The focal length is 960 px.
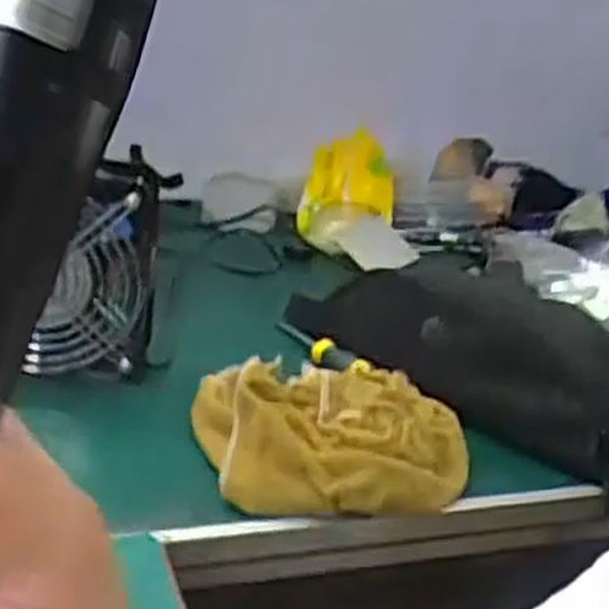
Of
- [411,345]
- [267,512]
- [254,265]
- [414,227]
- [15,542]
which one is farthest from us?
[414,227]

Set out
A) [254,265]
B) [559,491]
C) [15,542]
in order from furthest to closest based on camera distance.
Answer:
[254,265]
[559,491]
[15,542]

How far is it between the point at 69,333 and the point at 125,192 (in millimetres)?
110

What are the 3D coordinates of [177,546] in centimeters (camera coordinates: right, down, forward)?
(-7.1, 13.6, 52.7)

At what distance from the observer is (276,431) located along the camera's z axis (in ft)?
1.879

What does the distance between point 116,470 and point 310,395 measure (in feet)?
0.488

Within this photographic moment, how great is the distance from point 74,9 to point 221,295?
0.700m

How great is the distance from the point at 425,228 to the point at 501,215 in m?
0.146

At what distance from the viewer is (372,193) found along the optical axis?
0.990m

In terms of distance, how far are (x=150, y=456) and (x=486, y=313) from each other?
10.98 inches

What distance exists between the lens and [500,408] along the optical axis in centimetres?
68.5

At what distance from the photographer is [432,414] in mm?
633

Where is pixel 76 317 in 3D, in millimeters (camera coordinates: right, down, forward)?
(-160, 9, 667)

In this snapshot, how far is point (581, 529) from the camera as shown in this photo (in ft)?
2.128

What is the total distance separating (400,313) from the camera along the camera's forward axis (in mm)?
701

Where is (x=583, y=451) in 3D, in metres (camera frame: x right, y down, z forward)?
(0.196, 0.103, 0.670)

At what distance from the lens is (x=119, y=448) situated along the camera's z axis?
2.119ft

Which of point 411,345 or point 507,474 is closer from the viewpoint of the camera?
point 507,474

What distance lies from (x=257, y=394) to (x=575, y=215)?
592 mm

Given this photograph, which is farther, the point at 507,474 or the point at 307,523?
the point at 507,474

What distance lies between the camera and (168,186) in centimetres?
105.8

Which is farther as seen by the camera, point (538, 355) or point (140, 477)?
point (538, 355)

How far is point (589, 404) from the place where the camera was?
27.51 inches
